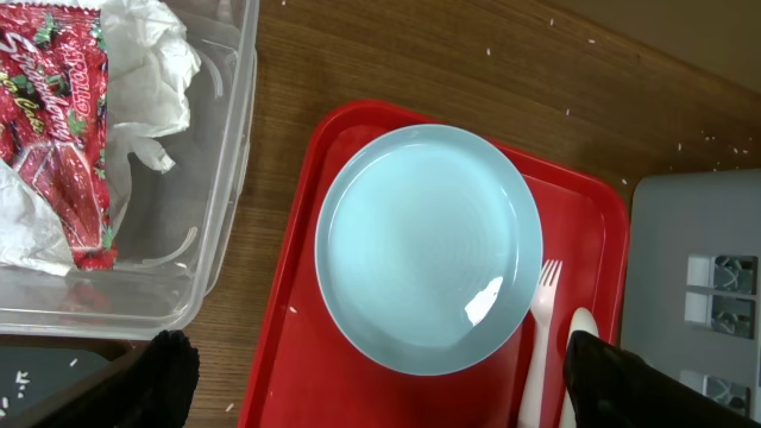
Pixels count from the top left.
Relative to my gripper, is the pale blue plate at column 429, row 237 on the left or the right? right
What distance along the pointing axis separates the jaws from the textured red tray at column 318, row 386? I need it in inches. The textured red tray at column 318, row 386 is 4.8 inches ahead.
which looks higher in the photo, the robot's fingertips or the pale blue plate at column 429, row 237 In the photo, the pale blue plate at column 429, row 237 appears higher than the robot's fingertips.
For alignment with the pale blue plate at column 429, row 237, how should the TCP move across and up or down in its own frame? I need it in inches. The in-plane displacement from the gripper axis to the pale blue plate at column 429, row 237 amounts to 1.5 inches to the right and 3.0 inches down.
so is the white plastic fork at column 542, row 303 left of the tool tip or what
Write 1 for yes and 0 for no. 0
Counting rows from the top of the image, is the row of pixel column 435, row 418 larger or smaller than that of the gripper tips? The row number is larger for pixel column 435, row 418.
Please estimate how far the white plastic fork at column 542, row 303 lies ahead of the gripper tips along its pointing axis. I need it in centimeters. 19.2 centimeters along the approach axis.
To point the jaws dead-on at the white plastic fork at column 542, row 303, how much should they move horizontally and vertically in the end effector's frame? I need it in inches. It's 5.5 inches to the right and 5.5 inches down in the gripper's frame.
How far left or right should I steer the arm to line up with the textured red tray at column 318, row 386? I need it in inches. Looks like 1.8 inches to the left.
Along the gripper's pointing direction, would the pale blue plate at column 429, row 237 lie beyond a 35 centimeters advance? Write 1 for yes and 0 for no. 0
